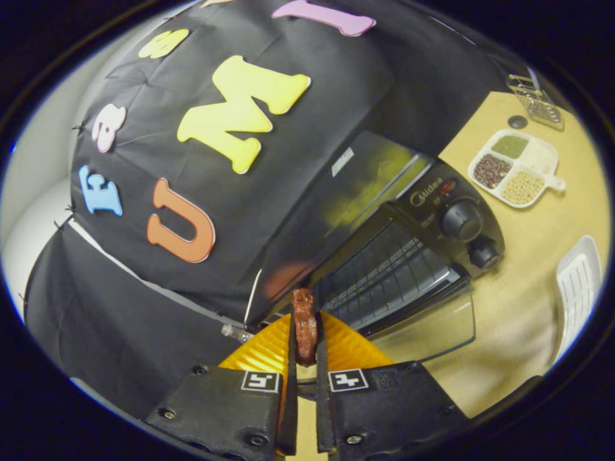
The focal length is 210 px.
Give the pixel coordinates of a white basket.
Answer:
(578, 285)

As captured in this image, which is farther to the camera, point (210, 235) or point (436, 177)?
point (210, 235)

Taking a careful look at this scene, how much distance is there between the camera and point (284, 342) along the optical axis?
0.096 metres

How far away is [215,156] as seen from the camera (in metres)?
0.518

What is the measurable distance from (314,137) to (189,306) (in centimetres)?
107.6

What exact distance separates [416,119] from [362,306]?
1.759 feet

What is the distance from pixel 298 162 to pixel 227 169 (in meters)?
0.208

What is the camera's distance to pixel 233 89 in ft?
1.335

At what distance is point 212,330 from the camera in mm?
882

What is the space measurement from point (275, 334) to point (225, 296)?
0.792 m

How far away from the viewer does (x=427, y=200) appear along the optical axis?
0.442 ft

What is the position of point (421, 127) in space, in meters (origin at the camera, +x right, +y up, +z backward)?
(0.310, 0.321, -0.426)

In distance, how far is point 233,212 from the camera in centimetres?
60.1

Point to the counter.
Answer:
(532, 256)

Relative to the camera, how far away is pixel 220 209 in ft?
1.962

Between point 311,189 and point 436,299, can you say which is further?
point 311,189

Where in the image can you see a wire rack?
(535, 101)

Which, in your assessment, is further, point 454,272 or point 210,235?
point 210,235

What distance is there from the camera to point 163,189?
56.6cm

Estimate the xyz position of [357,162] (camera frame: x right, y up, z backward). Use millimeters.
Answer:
(65, 102, -252)
